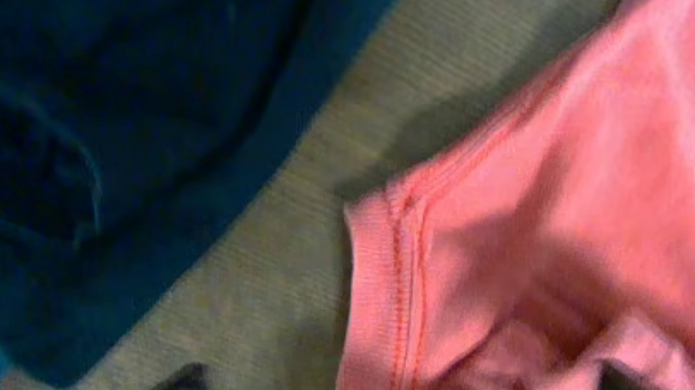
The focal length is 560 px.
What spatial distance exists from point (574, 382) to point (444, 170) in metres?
0.068

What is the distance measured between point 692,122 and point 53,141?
19.1cm

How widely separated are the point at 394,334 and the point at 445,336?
0.050 ft

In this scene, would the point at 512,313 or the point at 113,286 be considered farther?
the point at 512,313

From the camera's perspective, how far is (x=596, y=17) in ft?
0.599

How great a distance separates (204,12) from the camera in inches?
4.94

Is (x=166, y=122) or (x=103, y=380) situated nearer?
(x=166, y=122)

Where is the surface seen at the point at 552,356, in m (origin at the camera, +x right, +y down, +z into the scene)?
(0.062, 0.049, 0.163)

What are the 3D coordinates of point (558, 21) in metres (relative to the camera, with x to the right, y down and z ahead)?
(0.071, -0.058, 0.180)

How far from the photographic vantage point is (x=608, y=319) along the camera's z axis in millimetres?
168

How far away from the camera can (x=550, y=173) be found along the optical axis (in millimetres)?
171

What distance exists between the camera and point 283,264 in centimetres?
15.8

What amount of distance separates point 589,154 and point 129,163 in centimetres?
13.7

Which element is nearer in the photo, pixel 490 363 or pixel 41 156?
pixel 41 156

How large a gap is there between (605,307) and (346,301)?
82mm

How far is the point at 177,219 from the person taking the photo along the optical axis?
11.4 cm

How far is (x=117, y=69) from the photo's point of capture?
11.9 cm

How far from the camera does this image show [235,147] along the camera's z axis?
11.7 cm

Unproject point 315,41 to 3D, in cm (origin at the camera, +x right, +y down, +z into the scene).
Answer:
(-0.7, -3.4, 12.6)

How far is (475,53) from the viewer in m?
0.174
